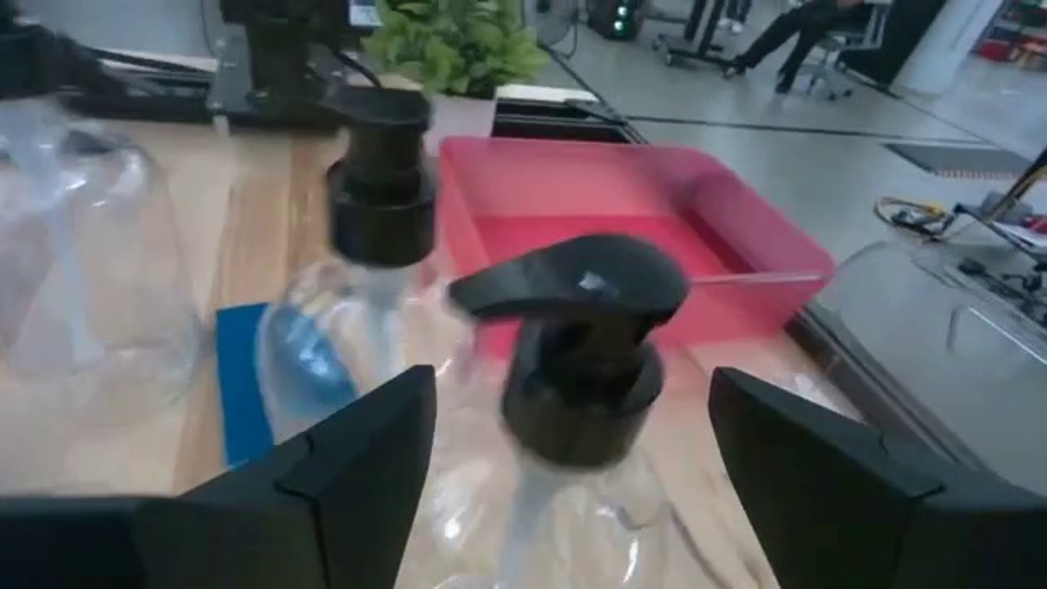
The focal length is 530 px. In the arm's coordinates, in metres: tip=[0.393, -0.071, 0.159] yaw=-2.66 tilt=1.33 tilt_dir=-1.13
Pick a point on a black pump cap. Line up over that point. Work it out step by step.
Black pump cap: pixel (594, 288)
Going straight down, the gripper lands at: (576, 387)
Error right in the image ≈ -0.003 m
Error up in the image ≈ -0.006 m, after correcting for the viewing angle (in raw pixels, the point is above the landing spot)
Image right, in the arm's axes = (cos(yaw), sin(yaw)) = (cos(-2.66), sin(-2.66)) = (-0.886, -0.463)
Image up, in the arm's axes = (-sin(yaw), cos(yaw)) = (0.463, -0.886)
Move = error right × image right + error up × image up = -0.003 × (-0.886, -0.463) + (-0.006) × (0.463, -0.886) = (0.000, 0.007) m
Target = tip + move = (0.393, -0.071) + (0.000, 0.007) = (0.393, -0.064) m
Distance to move = √(0.000² + 0.007²) = 0.007 m
Lined up before the move (within 0.02 m)? 0.007 < 0.02, so yes
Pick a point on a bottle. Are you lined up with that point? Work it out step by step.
Bottle: pixel (347, 328)
Going straight down, the gripper lands at: (576, 387)
Error right in the image ≈ -0.059 m
Error up in the image ≈ 0.044 m
Image right, in the arm's axes = (cos(yaw), sin(yaw)) = (cos(-2.66), sin(-2.66)) = (-0.886, -0.463)
Image up, in the arm's axes = (-sin(yaw), cos(yaw)) = (0.463, -0.886)
Move = error right × image right + error up × image up = -0.059 × (-0.886, -0.463) + 0.044 × (0.463, -0.886) = (0.073, -0.012) m
Target = tip + move = (0.393, -0.071) + (0.073, -0.012) = (0.466, -0.083) m
Distance to move = √(0.073² + (-0.012)²) = 0.074 m
Lined up (within 0.02 m)? 0.074 ≥ 0.02, so no
